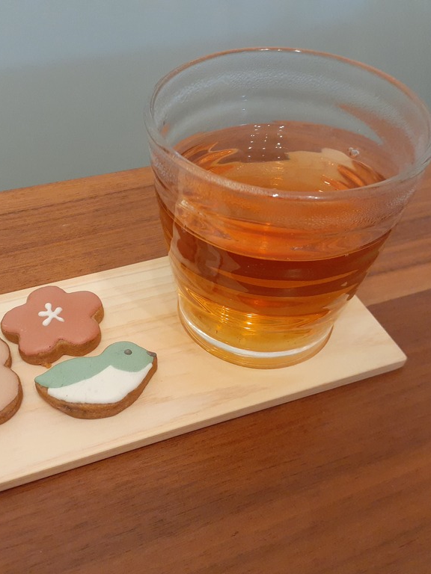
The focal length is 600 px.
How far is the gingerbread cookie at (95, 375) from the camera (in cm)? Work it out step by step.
Edge pixels: (41, 398), (156, 357)
Actual span ≈ 4.7 cm
Span in pixels = √((156 - 41)² + (398 - 357)²) = 122 px
Depth = focal length × actual span / span in pixels = 600 × 4.7 / 122 = 23.1 cm
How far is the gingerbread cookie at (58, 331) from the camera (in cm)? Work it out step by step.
Edge pixels: (0, 321), (101, 321)
Actual span ≈ 4.2 cm
Span in pixels = 101 - 0 = 101 px
Depth = focal length × actual span / span in pixels = 600 × 4.2 / 101 = 25.0 cm
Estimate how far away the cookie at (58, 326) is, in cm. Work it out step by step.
Edge pixels: (0, 321), (101, 321)
Actual span ≈ 4.2 cm
Span in pixels = 101 - 0 = 101 px
Depth = focal length × actual span / span in pixels = 600 × 4.2 / 101 = 25.0 cm
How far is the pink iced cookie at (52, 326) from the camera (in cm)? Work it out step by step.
Edge pixels: (1, 320), (102, 319)
Actual span ≈ 4.3 cm
Span in pixels = √((102 - 1)² + (320 - 319)²) = 101 px
Depth = focal length × actual span / span in pixels = 600 × 4.3 / 101 = 25.5 cm
